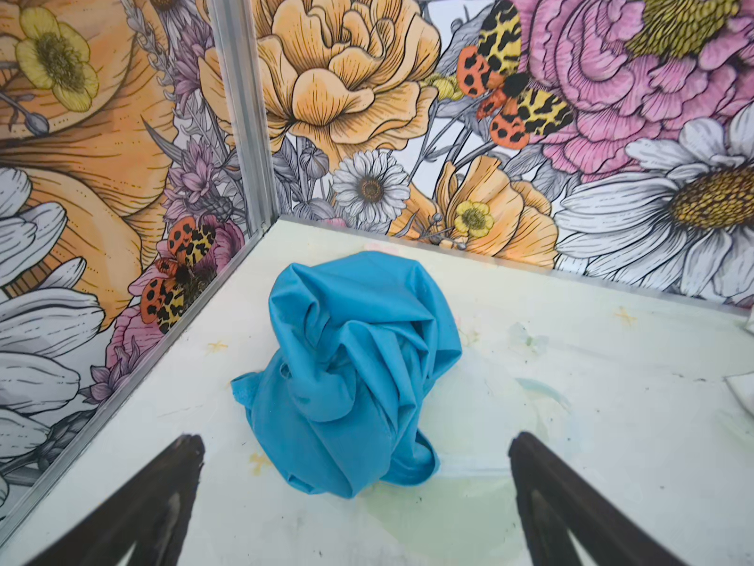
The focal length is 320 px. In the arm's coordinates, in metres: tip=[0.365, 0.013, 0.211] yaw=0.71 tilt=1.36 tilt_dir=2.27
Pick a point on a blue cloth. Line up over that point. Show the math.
Blue cloth: pixel (366, 333)
Where the gripper would land: below the picture
Error right in the picture ~ 0.015 m
Error up in the picture ~ 0.140 m
Picture right, in the arm's axes = (cos(yaw), sin(yaw)) = (cos(0.71), sin(0.71)) = (0.758, 0.652)
Picture up, in the arm's axes = (-sin(yaw), cos(yaw)) = (-0.652, 0.758)
Move = error right * picture right + error up * picture up = 0.015 * (0.758, 0.652) + 0.140 * (-0.652, 0.758) = (-0.080, 0.116) m
Target = tip + move = (0.365, 0.013) + (-0.080, 0.116) = (0.285, 0.129) m
Length of the move = sqrt((-0.080)**2 + 0.116**2) = 0.141 m
Lined up to begin with (within 0.02 m)? 0.141 >= 0.02, so no
